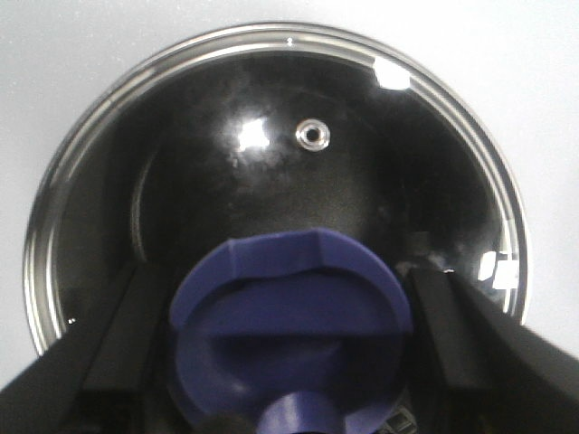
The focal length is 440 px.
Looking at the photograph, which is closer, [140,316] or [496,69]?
[140,316]

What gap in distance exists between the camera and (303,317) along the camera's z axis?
100 millimetres

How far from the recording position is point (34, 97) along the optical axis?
0.226 metres

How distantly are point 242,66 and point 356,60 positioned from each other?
0.080 meters

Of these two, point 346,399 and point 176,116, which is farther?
point 176,116

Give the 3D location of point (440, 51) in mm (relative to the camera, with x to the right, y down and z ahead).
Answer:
(79, -76, 234)

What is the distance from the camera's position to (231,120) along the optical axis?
8.98 inches

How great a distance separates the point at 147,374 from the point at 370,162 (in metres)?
0.178

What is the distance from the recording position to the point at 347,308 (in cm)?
10.0

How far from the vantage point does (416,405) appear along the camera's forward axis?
0.304ft

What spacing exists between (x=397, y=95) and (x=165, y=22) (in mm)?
132

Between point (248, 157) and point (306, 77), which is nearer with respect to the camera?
point (306, 77)

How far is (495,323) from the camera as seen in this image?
0.084 meters

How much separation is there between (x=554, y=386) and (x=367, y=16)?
0.663ft

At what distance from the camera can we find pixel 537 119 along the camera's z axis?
0.796ft

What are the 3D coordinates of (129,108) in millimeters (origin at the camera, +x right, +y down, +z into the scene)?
(-53, -29, 147)

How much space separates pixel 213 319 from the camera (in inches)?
3.89

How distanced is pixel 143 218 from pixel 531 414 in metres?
0.206

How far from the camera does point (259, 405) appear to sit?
0.327 feet

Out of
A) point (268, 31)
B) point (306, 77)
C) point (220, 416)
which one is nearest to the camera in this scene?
point (220, 416)

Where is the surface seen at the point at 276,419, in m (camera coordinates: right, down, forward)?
(-0.003, 0.044, 0.089)

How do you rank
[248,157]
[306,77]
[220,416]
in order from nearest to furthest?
[220,416], [306,77], [248,157]

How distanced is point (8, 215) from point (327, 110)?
17.5 centimetres
